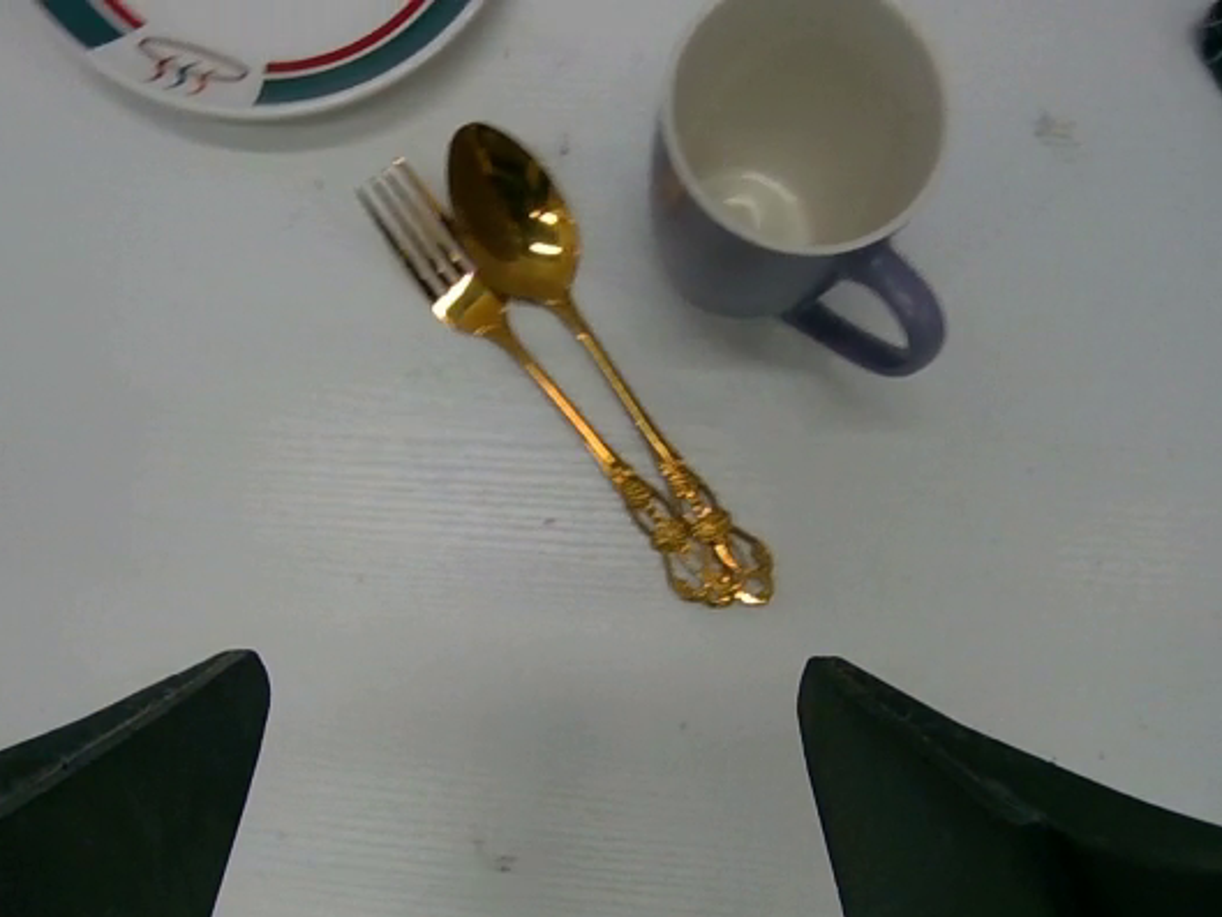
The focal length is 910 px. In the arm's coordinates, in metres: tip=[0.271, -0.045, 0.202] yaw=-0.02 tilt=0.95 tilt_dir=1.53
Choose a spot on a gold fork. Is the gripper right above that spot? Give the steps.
Gold fork: pixel (507, 336)
Where the gripper would land: (534, 649)
Gap right in the picture ≈ -0.011 m
Gap up in the picture ≈ 0.118 m
Picture right, in the arm's axes = (cos(yaw), sin(yaw)) = (cos(-0.02), sin(-0.02)) = (1.000, -0.020)
Picture up, in the arm's axes = (-sin(yaw), cos(yaw)) = (0.020, 1.000)
Move = gap right × picture right + gap up × picture up = -0.011 × (1.000, -0.020) + 0.118 × (0.020, 1.000) = (-0.009, 0.118) m
New position = tip + move = (0.271, -0.045) + (-0.009, 0.118) = (0.262, 0.073) m
Length of the move = √((-0.009)² + 0.118²) = 0.118 m
Lined up (within 0.02 m)? 0.118 ≥ 0.02, so no
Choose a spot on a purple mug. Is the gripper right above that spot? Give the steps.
Purple mug: pixel (795, 116)
Where the gripper would land: (534, 649)
Gap right in the picture ≈ 0.084 m
Gap up in the picture ≈ 0.175 m
Picture right, in the arm's axes = (cos(yaw), sin(yaw)) = (cos(-0.02), sin(-0.02)) = (1.000, -0.020)
Picture up, in the arm's axes = (-sin(yaw), cos(yaw)) = (0.020, 1.000)
Move = gap right × picture right + gap up × picture up = 0.084 × (1.000, -0.020) + 0.175 × (0.020, 1.000) = (0.088, 0.173) m
New position = tip + move = (0.271, -0.045) + (0.088, 0.173) = (0.359, 0.128) m
Length of the move = √(0.088² + 0.173²) = 0.194 m
Lined up (within 0.02 m)? 0.194 ≥ 0.02, so no
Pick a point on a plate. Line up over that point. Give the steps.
Plate: pixel (276, 70)
Where the gripper would land: (534, 649)
Gap right in the picture ≈ -0.101 m
Gap up in the picture ≈ 0.221 m
Picture right, in the arm's axes = (cos(yaw), sin(yaw)) = (cos(-0.02), sin(-0.02)) = (1.000, -0.020)
Picture up, in the arm's axes = (-sin(yaw), cos(yaw)) = (0.020, 1.000)
Move = gap right × picture right + gap up × picture up = -0.101 × (1.000, -0.020) + 0.221 × (0.020, 1.000) = (-0.097, 0.223) m
New position = tip + move = (0.271, -0.045) + (-0.097, 0.223) = (0.174, 0.178) m
Length of the move = √((-0.097)² + 0.223²) = 0.243 m
Lined up before the move (within 0.02 m)? 0.243 ≥ 0.02, so no
